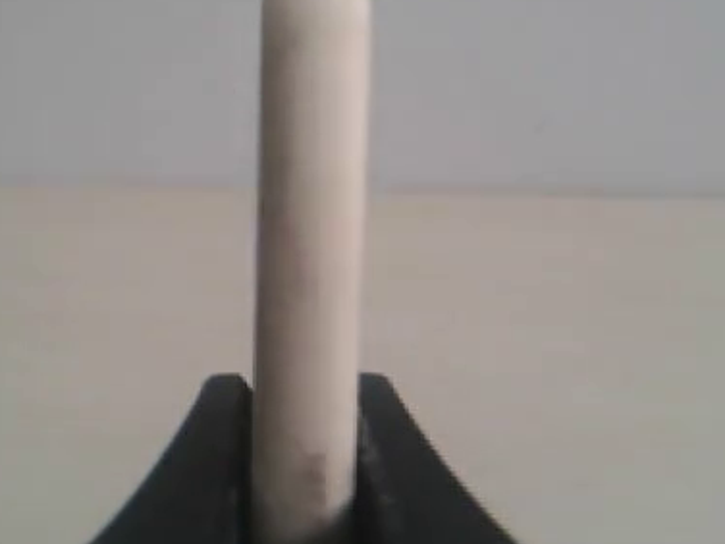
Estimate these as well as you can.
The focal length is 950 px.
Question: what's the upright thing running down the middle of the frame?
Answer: a pale, smooth rod

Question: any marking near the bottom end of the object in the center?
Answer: a darker brownish smudge

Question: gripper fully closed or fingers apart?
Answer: fingers apart

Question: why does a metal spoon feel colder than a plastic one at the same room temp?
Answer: Metal conducts heat away from your hand faster than plastic does.

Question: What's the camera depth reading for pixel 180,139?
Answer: The depth is 517 mm.

